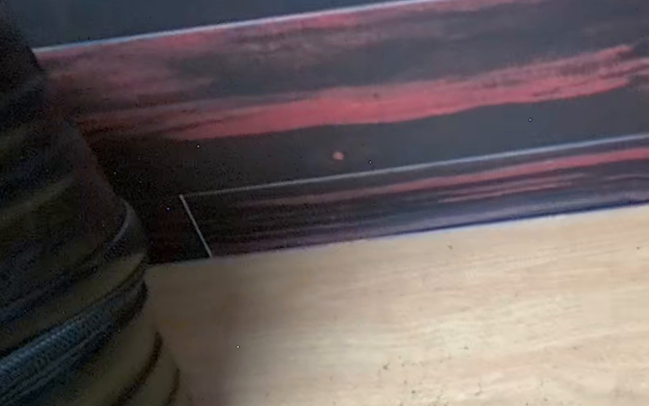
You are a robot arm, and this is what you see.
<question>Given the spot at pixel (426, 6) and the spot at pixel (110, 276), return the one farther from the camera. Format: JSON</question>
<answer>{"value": "spot at pixel (426, 6)"}</answer>
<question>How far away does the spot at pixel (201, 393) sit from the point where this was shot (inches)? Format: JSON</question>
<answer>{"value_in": 14.0}</answer>
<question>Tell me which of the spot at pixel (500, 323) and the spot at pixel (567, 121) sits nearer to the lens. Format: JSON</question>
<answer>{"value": "spot at pixel (500, 323)"}</answer>
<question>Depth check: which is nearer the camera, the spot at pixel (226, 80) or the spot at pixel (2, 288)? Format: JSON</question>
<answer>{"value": "spot at pixel (2, 288)"}</answer>
